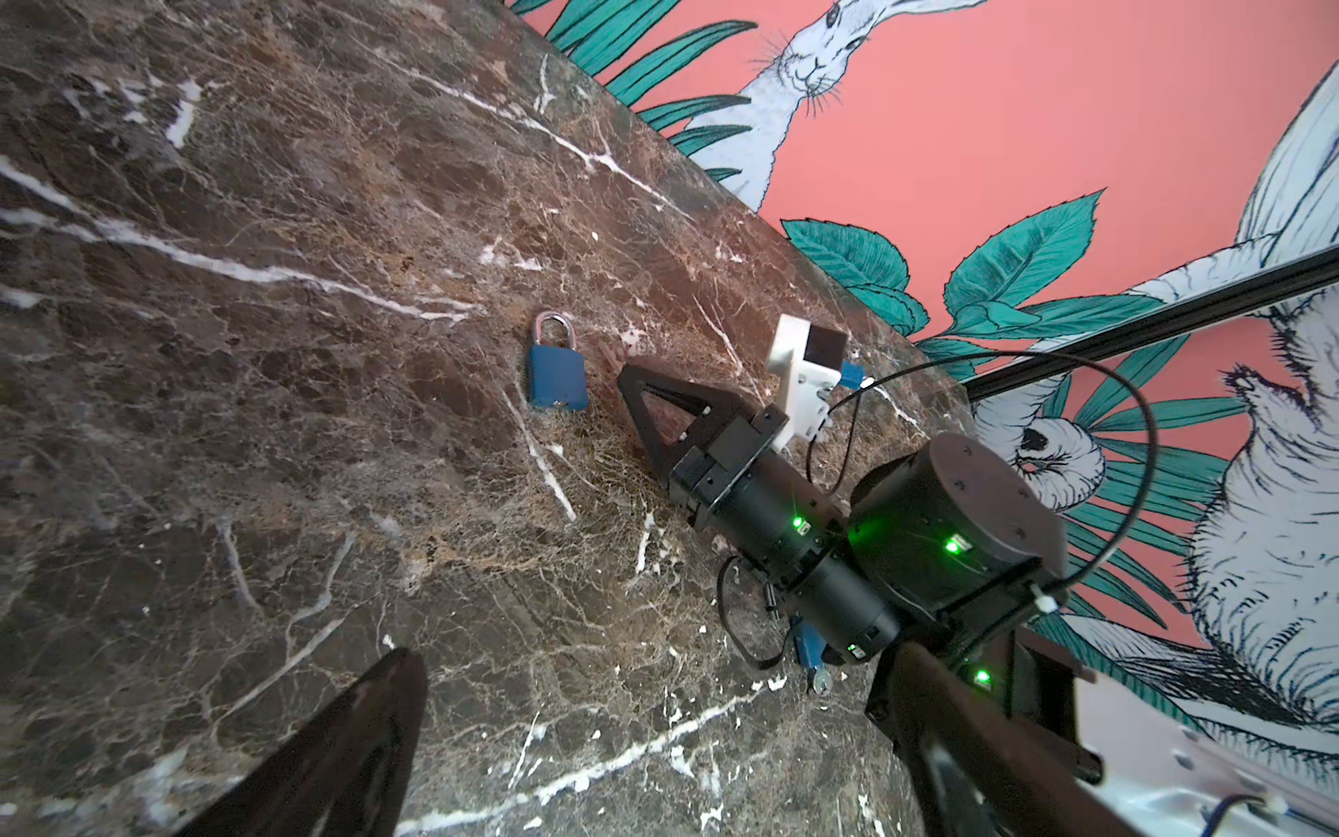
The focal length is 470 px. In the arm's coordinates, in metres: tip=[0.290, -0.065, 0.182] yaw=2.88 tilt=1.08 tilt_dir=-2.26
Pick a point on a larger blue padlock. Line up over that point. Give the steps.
Larger blue padlock: pixel (555, 361)
Spot straight below the gripper: (416, 668)
Error right in the image ≈ 0.044 m
Error up in the image ≈ 0.160 m
Image right, in the arm's axes = (cos(yaw), sin(yaw)) = (cos(2.88), sin(2.88)) = (-0.966, 0.259)
Image up, in the arm's axes = (-sin(yaw), cos(yaw)) = (-0.259, -0.966)
Move = error right × image right + error up × image up = 0.044 × (-0.966, 0.259) + 0.160 × (-0.259, -0.966) = (-0.084, -0.143) m
Goal = tip + move = (0.290, -0.065) + (-0.084, -0.143) = (0.206, -0.208) m
Length of the move = √((-0.084)² + (-0.143)²) = 0.166 m
Lined up already (within 0.02 m)? 0.166 ≥ 0.02, so no
